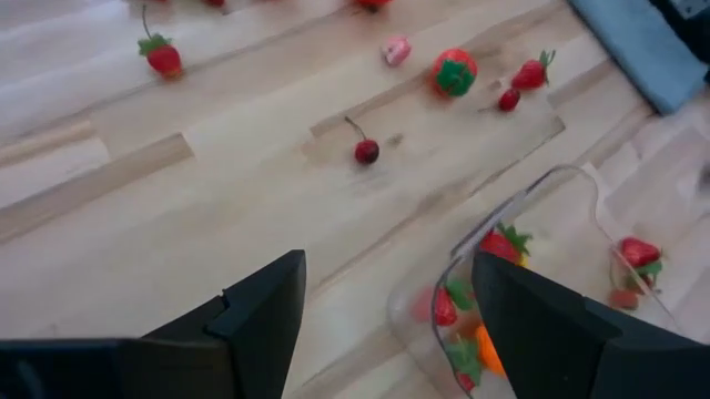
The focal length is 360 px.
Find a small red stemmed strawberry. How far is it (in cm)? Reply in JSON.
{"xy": [159, 51], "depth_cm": 28.7}
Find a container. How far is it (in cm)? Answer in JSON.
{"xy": [590, 205], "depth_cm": 39.1}
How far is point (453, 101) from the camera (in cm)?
37.5
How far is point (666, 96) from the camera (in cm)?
45.2
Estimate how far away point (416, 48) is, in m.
0.380
